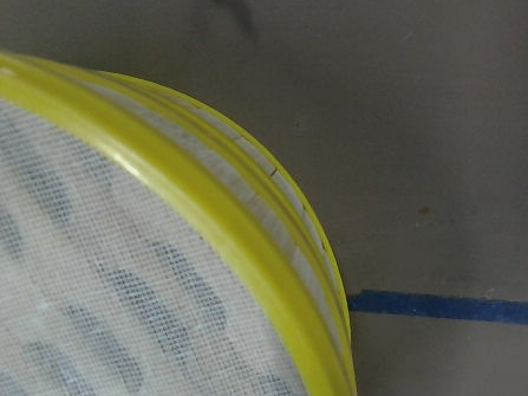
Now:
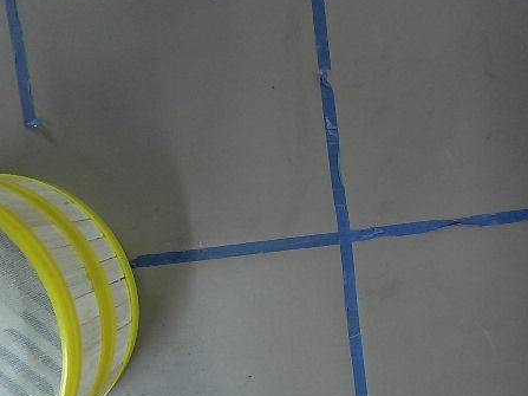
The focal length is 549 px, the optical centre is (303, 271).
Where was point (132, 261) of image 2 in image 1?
[351, 297]
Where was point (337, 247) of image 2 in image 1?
out of view
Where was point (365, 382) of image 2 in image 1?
out of view
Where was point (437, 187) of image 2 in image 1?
out of view
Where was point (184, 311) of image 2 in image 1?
out of view
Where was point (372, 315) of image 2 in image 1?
out of view
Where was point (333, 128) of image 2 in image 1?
out of view
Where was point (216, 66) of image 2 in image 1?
out of view
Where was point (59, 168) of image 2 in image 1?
[251, 90]
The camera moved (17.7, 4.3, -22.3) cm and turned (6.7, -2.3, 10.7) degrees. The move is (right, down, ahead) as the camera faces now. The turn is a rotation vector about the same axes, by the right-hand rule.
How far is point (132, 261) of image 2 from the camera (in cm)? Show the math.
Same point in image 1: (351, 297)
Lens distortion: small
Without the rotation = (351, 297) rotated by (-6.7, 2.3, -10.7) degrees = (384, 350)
Disparity in x = 384 - 132 = 252 px
Pixels from centre = 384 - 303 = 81 px
Depth = (focal length × move right - pixels from centre × move ahead) / disparity = (549 × 17.7 - 81 × (-22.3)) / 252 = (9717.3 - (-1806.3)) / 252 = 11523.6 / 252 = 45.7 cm
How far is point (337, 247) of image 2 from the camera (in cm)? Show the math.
Same point in image 1: out of view, so can't triangulate
Depth by eye ≈ 45.2 cm
